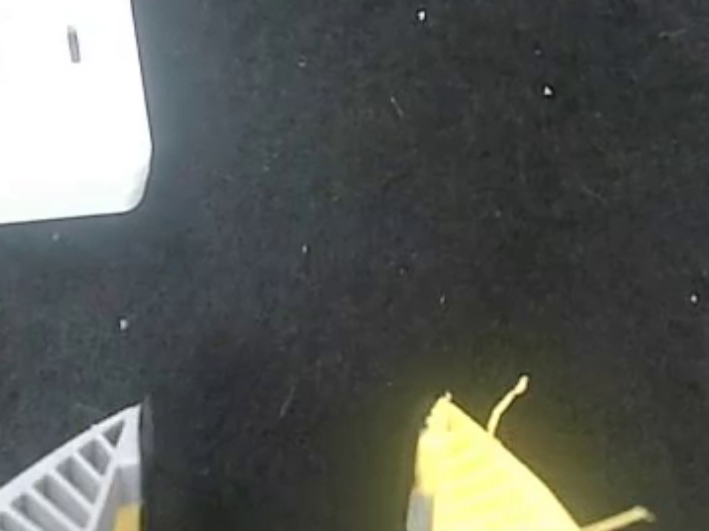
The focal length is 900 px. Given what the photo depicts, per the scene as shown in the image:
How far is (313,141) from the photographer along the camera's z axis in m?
0.157

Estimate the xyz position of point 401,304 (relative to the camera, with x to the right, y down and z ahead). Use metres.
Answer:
(0.008, 0.007, 0.158)

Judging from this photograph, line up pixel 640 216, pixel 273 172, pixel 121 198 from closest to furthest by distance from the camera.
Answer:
pixel 121 198
pixel 273 172
pixel 640 216

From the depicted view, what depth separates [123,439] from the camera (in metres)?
0.116

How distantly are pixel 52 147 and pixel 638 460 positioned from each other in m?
0.116

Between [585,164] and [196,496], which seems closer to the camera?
[196,496]

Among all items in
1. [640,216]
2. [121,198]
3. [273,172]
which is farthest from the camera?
[640,216]

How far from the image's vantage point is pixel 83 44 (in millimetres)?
126

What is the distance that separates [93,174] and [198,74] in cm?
3.4

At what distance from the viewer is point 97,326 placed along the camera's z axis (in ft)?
0.463

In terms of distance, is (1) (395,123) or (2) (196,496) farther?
(1) (395,123)

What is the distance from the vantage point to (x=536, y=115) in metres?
0.172

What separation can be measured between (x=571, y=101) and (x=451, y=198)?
0.031 metres

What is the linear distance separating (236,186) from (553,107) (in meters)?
0.062

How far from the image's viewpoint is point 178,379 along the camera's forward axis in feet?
0.474

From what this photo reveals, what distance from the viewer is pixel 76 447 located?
0.111m

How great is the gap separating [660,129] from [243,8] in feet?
0.268

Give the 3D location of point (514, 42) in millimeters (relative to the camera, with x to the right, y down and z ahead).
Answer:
(29, -41, 173)

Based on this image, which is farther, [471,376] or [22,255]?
[471,376]

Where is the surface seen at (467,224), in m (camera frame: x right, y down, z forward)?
(0.020, -0.007, 0.165)

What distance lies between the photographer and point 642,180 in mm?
177

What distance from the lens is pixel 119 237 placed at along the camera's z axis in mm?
144
